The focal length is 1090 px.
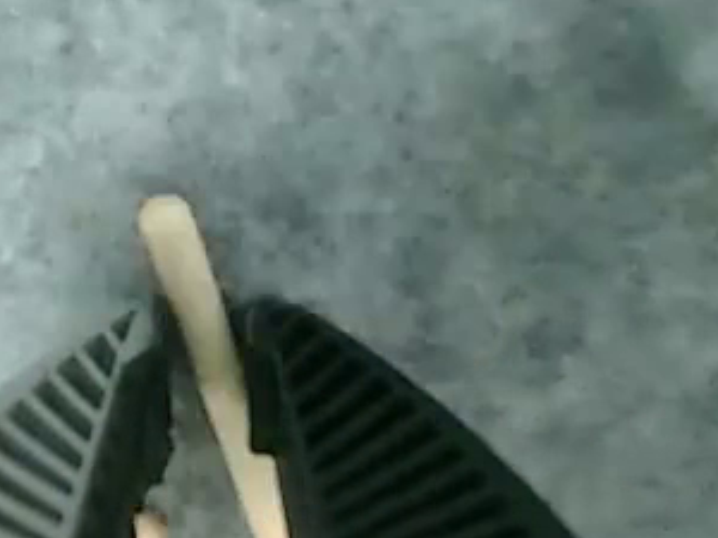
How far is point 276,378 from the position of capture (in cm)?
11.0

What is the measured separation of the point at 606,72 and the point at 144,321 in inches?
2.24

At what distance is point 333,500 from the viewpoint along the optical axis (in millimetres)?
95

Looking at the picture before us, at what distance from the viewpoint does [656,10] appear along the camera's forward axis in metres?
0.118

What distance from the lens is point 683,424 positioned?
140 millimetres

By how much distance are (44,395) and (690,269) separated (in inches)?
2.94

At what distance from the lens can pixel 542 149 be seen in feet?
0.401

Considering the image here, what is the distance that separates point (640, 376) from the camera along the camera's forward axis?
136 mm

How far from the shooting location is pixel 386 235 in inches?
4.81

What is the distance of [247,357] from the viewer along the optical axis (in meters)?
0.116

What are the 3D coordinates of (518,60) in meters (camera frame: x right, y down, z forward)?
(0.017, -0.022, 0.118)

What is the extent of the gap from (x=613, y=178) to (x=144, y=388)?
57 mm

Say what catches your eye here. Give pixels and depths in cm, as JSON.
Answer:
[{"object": "wooden chopstick", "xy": [175, 252], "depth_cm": 11.4}]

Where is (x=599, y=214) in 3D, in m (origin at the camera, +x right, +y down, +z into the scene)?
(0.027, -0.006, 0.126)

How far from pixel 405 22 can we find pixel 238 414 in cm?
4.7
